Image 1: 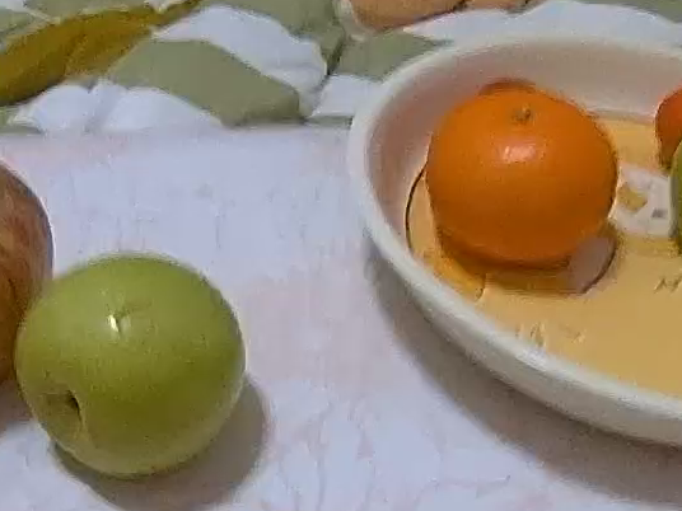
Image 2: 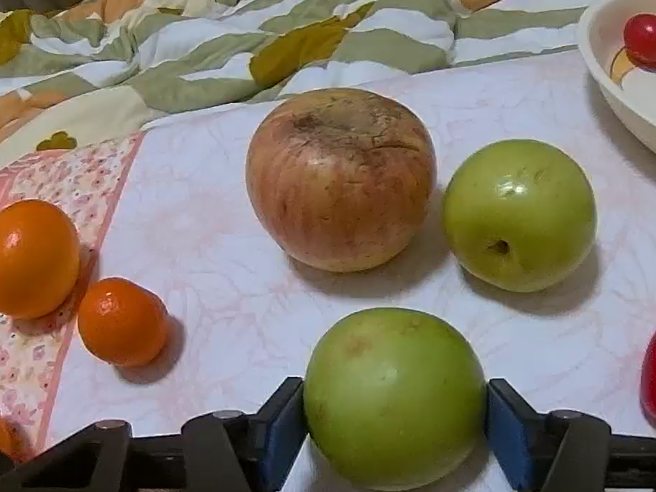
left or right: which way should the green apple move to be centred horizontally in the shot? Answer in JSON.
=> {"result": "left"}
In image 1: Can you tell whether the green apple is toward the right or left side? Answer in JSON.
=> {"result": "left"}
